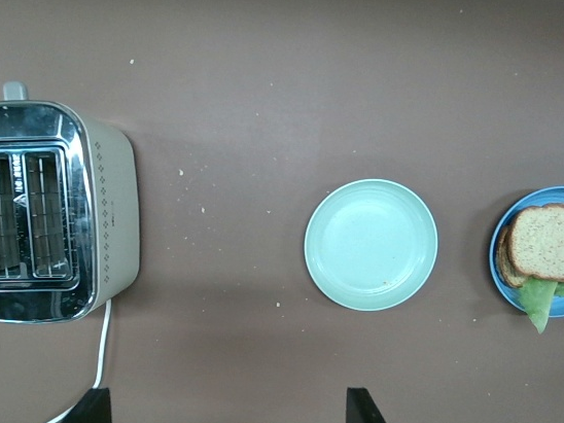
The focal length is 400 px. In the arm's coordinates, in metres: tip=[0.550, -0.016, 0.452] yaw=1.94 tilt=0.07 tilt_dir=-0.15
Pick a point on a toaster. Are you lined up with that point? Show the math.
Toaster: pixel (44, 183)
Where the gripper would land: (259, 241)
Offset right in the picture ≈ -0.245 m
Offset up in the picture ≈ 0.094 m
Picture right, in the arm's axes = (cos(yaw), sin(yaw)) = (cos(1.94), sin(1.94)) = (-0.361, 0.933)
Picture up, in the arm's axes = (-sin(yaw), cos(yaw)) = (-0.933, -0.361)
Move = offset right * picture right + offset up * picture up = -0.245 * (-0.361, 0.933) + 0.094 * (-0.933, -0.361) = (0.001, -0.263) m
Goal = tip + move = (0.550, -0.016) + (0.001, -0.263) = (0.551, -0.279) m
Distance to move = sqrt(0.001^2 + (-0.263)^2) = 0.263 m
Lined up (within 0.02 m)? 0.263 >= 0.02, so no
